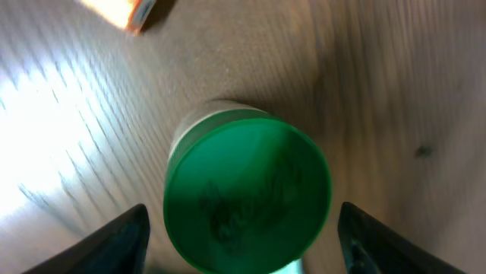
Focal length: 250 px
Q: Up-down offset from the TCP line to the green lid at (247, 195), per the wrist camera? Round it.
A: 1 centimetre up.
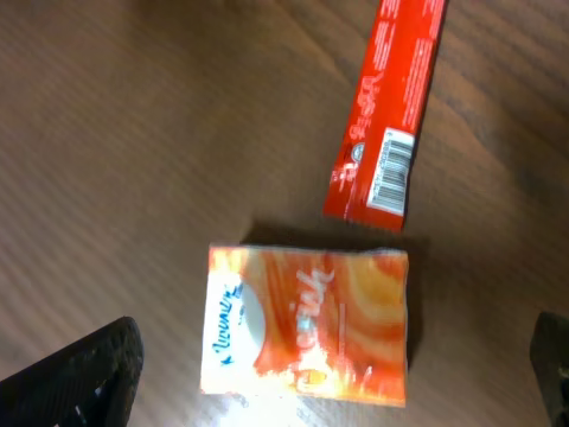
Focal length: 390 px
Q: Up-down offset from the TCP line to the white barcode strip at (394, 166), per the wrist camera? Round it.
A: 2 centimetres up.
